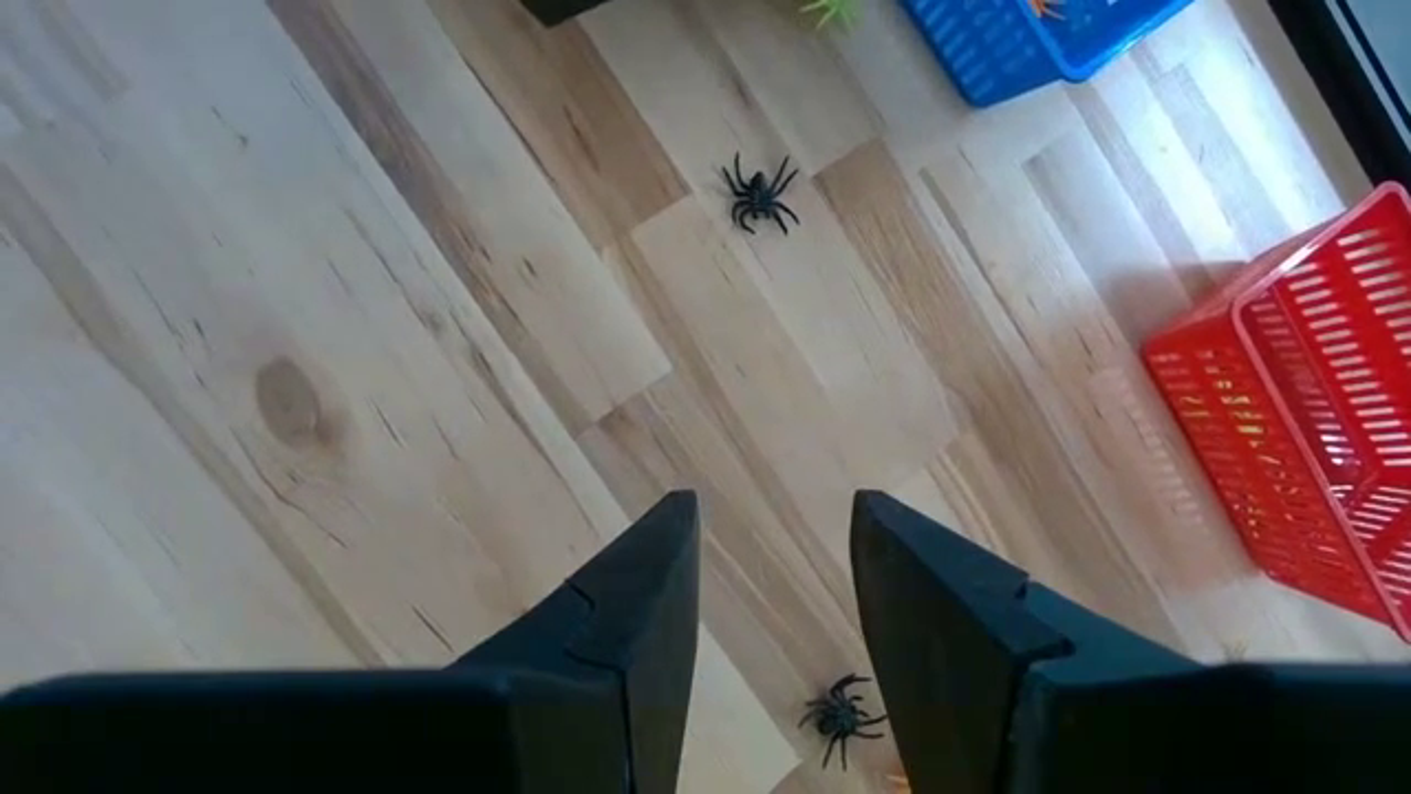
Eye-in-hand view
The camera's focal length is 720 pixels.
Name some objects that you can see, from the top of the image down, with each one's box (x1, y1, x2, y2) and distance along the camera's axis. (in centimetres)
blue plastic basket: [902, 0, 1191, 106], 27.3 cm
black toy spider: [721, 152, 800, 236], 27.2 cm
red plastic basket: [1142, 183, 1411, 642], 34.3 cm
black toy spider: [798, 675, 886, 770], 26.4 cm

